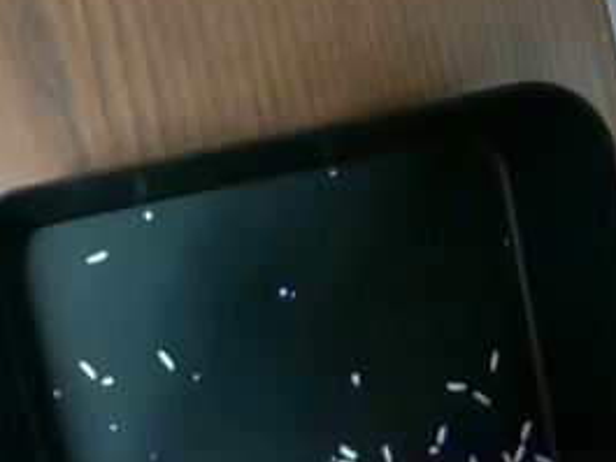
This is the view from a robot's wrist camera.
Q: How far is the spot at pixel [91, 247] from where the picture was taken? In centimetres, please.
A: approx. 22.7 cm
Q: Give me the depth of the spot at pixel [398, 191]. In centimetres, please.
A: approx. 25.6 cm
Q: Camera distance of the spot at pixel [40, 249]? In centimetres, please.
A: approx. 22.2 cm
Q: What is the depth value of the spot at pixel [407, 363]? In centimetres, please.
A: approx. 25.7 cm
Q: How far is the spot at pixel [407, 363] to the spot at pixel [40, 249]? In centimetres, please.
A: approx. 12.4 cm
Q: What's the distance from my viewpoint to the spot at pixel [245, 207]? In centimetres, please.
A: approx. 24.1 cm
